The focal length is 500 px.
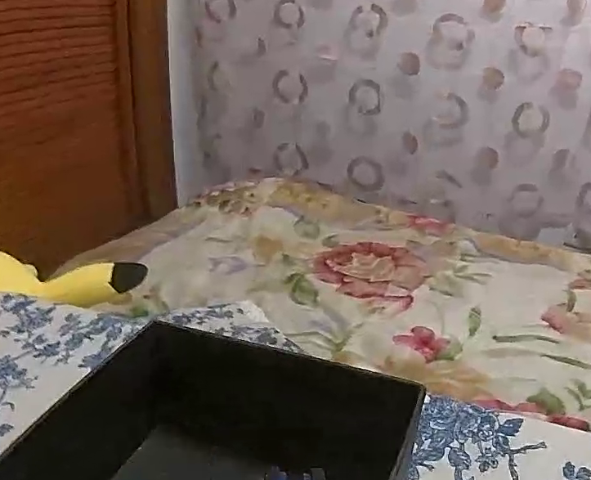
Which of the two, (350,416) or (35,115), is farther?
(35,115)

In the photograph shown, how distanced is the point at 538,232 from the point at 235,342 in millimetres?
1964

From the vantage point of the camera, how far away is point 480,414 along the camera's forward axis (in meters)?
0.240

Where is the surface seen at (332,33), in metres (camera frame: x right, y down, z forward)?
(0.146, -0.858, 1.945)

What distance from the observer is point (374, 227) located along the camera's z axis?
1300 millimetres

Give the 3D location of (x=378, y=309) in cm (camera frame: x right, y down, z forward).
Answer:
(15.3, 12.5, 91.0)

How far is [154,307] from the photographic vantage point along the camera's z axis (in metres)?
0.856

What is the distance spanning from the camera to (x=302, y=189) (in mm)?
1444

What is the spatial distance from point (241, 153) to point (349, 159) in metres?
0.498

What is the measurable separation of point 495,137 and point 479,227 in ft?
1.258

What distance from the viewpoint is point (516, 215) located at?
1913 mm

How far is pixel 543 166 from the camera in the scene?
5.911 ft

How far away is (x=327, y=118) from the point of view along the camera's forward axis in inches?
81.82

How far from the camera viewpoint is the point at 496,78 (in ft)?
5.813

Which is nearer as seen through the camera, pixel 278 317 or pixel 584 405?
pixel 584 405

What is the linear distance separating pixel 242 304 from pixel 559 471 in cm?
68.6

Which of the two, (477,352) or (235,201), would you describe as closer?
(477,352)

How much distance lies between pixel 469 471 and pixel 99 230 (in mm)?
1190

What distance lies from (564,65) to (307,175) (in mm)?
1171

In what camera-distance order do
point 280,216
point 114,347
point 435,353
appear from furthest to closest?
point 280,216
point 435,353
point 114,347

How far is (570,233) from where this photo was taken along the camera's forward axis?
1.837 m

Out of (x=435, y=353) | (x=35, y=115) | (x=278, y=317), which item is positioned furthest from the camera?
(x=35, y=115)

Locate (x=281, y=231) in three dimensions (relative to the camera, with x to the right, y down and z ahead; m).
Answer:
(-0.034, -0.022, 1.243)
